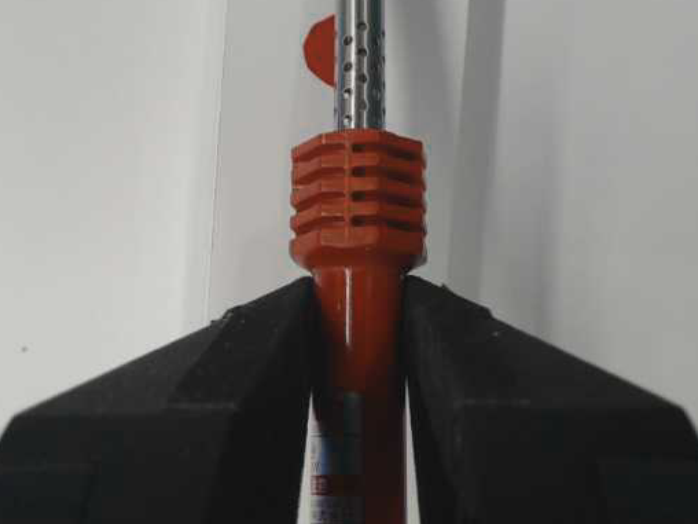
<question>Give me the range from the camera to pixel [79, 340].</question>
<answer>approximately 0.218m</answer>
<question>As seen in the photo, which lies farther from the camera: pixel [498, 443] or pixel [18, 28]?</question>
<answer>pixel [18, 28]</answer>
<question>Which one is more distant from the lens: pixel [368, 52] or pixel [241, 176]?</question>
<answer>pixel [241, 176]</answer>
